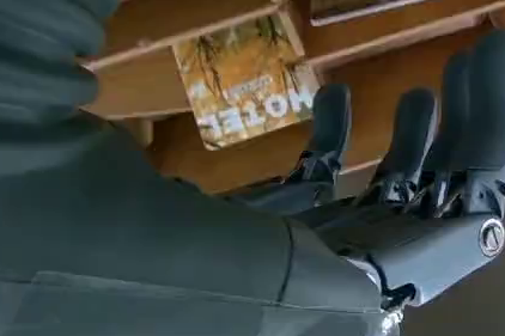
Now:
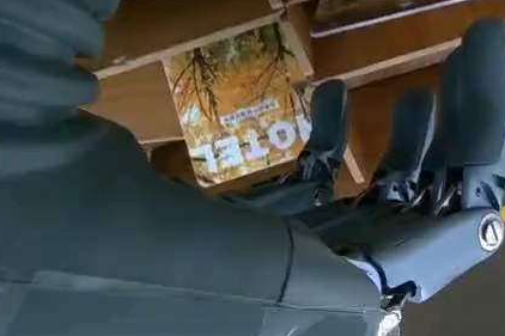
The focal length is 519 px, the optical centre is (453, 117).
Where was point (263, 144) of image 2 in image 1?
[260, 113]
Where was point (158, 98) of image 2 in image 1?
[167, 76]
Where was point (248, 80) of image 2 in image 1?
[246, 61]
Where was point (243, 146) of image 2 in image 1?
[243, 115]
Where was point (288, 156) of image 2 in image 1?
[283, 123]
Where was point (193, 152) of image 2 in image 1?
[200, 121]
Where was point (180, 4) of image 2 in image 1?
out of view
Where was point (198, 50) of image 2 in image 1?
[202, 36]
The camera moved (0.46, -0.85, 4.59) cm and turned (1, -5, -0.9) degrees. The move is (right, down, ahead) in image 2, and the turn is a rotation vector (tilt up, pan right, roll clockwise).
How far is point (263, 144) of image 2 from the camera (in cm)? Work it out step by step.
In image 1: (260, 113)
Lens distortion: small
Corrected for the turn = (260, 113) rotated by (-1, 5, 0.9) degrees = (310, 119)
Shift in x = 310 - 263 = 47 px
Pixels from centre = 310 - 453 = -143 px
Depth = (focal length × move right - pixels from centre × move ahead) / shift = (519 × 0.46 - (-143) × 4.59) / 47 = (238.74 - (-656.37)) / 47 = 895.11 / 47 = 19.0 cm
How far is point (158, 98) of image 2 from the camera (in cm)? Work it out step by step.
In image 1: (167, 76)
Lens distortion: small
Corrected for the turn = (167, 76) rotated by (-1, 5, 0.9) degrees = (224, 83)
Shift in x = 224 - 158 = 66 px
Pixels from centre = 224 - 453 = -229 px
Depth = (focal length × move right - pixels from centre × move ahead) / shift = (519 × 0.46 - (-229) × 4.59) / 66 = (238.74 - (-1051.11)) / 66 = 1289.85 / 66 = 19.5 cm
